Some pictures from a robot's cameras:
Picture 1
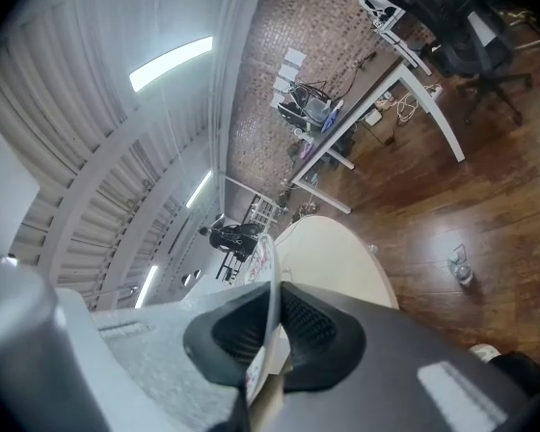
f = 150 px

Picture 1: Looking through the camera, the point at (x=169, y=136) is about 2.3 m away.
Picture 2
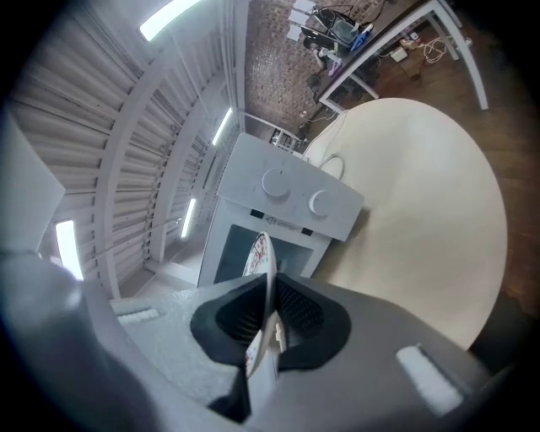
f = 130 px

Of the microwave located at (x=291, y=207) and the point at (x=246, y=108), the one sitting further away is the point at (x=246, y=108).
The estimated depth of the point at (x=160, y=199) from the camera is 2.3 m.
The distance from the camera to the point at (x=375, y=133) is 0.2 m.
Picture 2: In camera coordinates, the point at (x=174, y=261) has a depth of 3.0 m.
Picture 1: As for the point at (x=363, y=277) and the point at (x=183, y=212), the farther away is the point at (x=183, y=212).
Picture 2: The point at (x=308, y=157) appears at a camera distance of 0.6 m.
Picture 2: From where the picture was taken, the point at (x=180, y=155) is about 2.3 m away.
